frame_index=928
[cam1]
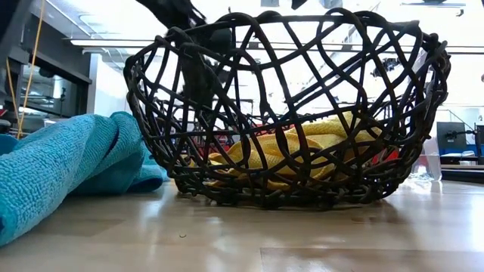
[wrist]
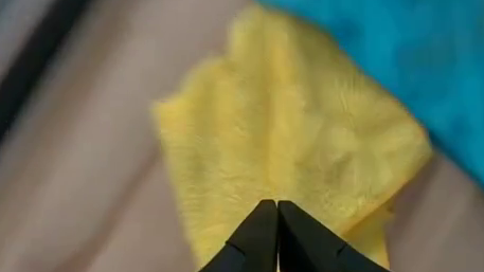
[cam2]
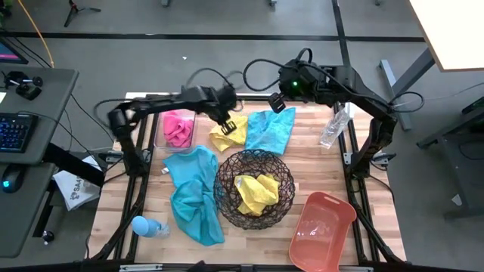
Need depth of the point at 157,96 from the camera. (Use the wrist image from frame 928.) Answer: The camera is 21.7 cm from the point at 157,96.
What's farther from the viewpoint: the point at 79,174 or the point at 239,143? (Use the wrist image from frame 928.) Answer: Looks like the point at 79,174.
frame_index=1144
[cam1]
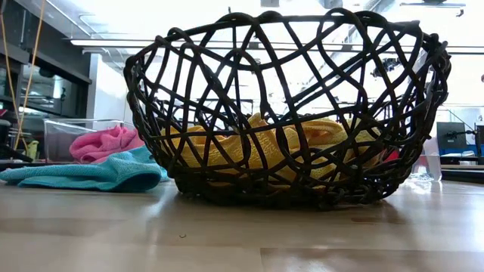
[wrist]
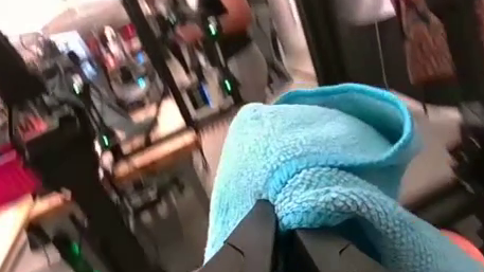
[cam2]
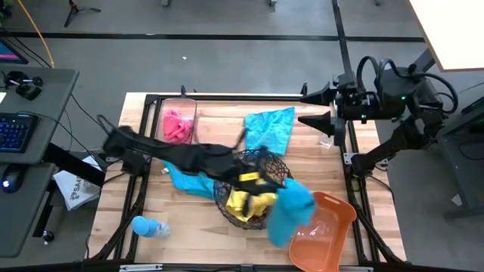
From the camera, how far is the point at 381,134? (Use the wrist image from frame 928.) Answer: Around 18.2 cm.
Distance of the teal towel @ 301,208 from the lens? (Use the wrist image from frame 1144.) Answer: Its depth is about 8.6 cm.
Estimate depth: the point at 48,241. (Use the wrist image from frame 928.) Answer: About 21.9 cm.
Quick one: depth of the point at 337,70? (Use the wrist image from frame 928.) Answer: The depth is 19.0 cm.
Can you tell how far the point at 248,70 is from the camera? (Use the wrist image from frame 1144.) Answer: It's roughly 171.0 cm from the lens.
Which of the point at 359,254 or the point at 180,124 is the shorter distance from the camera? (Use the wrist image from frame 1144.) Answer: The point at 359,254, I think.
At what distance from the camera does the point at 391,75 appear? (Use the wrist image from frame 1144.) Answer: Looks like 280.6 cm.
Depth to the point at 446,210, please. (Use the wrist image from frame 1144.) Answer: Maybe 60.1 cm.
